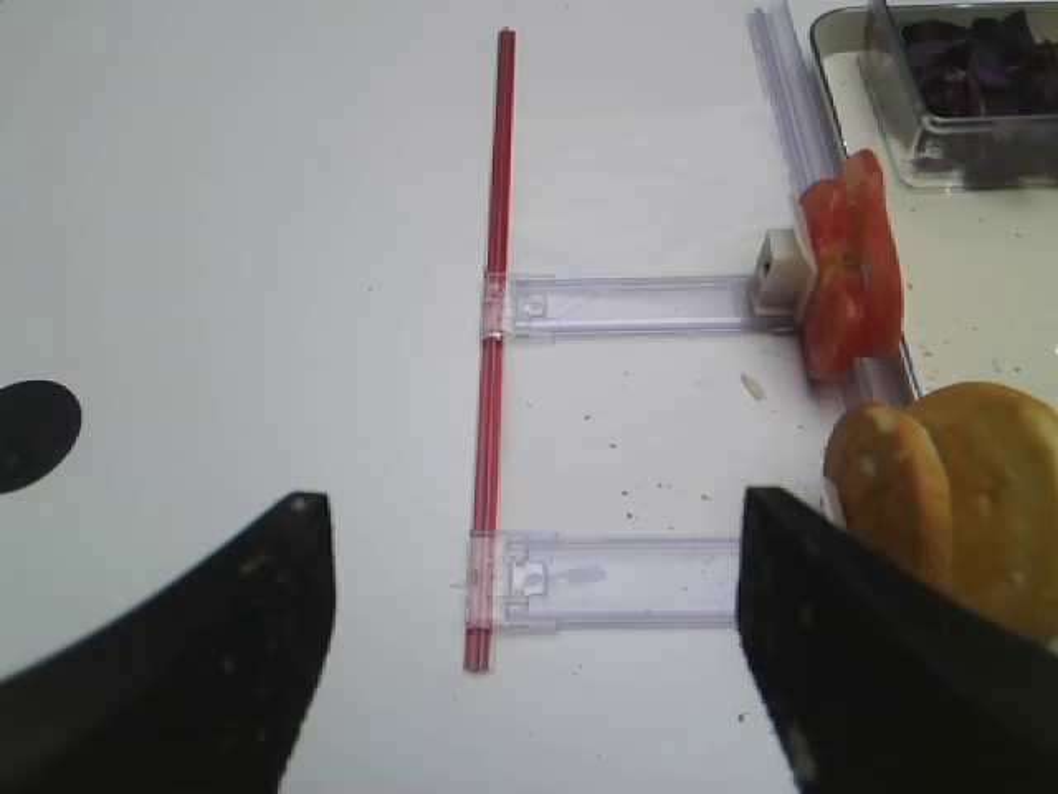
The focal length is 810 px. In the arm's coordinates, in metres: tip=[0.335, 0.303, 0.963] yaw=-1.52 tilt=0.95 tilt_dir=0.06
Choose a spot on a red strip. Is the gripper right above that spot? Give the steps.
Red strip: at (490, 387)
Where the gripper would land: (538, 751)
Gap right in the picture ≈ -0.021 m
Gap up in the picture ≈ 0.155 m
Picture right, in the arm's axes = (cos(yaw), sin(yaw)) = (cos(-1.52), sin(-1.52)) = (0.051, -0.999)
Picture up, in the arm's axes = (-sin(yaw), cos(yaw)) = (0.999, 0.051)
Move = gap right * picture right + gap up * picture up = -0.021 * (0.051, -0.999) + 0.155 * (0.999, 0.051) = (0.154, 0.029) m
Target = tip + move = (0.335, 0.303) + (0.154, 0.029) = (0.489, 0.332) m
Length of the move = sqrt(0.154^2 + 0.029^2) = 0.157 m
Lined up (within 0.02 m)? 0.157 >= 0.02, so no
